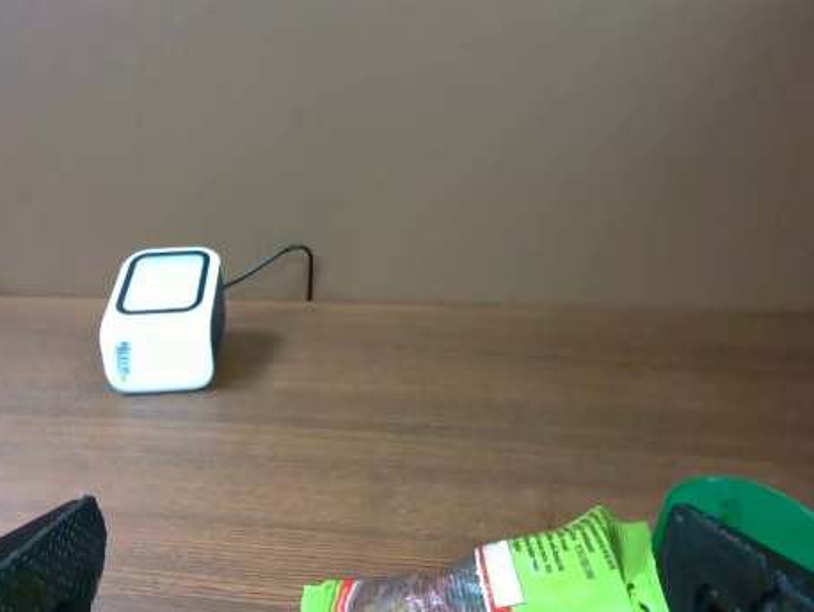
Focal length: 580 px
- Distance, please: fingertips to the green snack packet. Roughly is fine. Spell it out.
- Seventeen centimetres.
